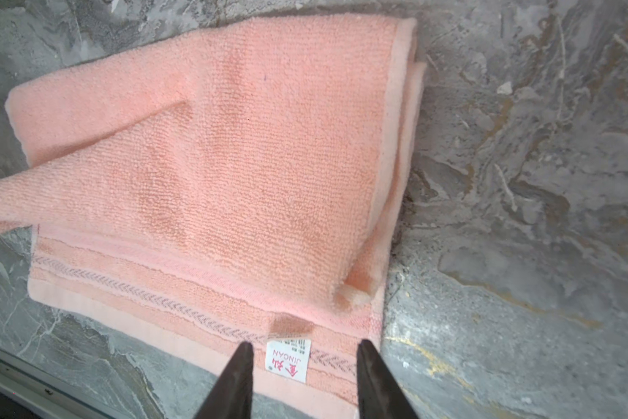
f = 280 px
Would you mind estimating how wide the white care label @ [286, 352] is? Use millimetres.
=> 28 mm.
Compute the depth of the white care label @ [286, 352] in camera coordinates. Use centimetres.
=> 18.1 cm.
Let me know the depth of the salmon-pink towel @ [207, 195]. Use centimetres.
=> 16.5 cm.
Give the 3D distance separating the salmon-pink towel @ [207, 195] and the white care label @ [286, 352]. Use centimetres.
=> 10.5 cm.
